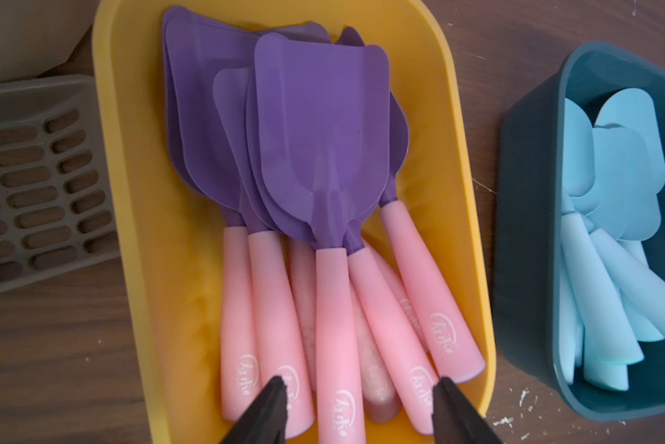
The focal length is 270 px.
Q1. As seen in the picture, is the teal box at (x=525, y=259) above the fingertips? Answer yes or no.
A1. Yes.

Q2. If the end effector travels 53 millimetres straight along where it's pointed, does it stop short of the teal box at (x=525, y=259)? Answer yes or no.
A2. yes

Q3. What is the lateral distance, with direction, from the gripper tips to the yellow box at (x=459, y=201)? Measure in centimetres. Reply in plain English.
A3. To line the gripper up with the yellow box at (x=459, y=201), it needs to move 6.1 centimetres to the right.

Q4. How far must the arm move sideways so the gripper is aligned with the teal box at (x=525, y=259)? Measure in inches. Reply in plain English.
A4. Lining my fingers up with the teal box at (x=525, y=259) takes a sideways move of 5.0 inches to the right.

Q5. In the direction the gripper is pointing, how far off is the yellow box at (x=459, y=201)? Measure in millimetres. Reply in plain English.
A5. Ignoring sideways offset, the yellow box at (x=459, y=201) is ahead of the fingertips along the tool axis by 84 millimetres.

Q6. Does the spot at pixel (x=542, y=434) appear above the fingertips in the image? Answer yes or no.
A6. No.

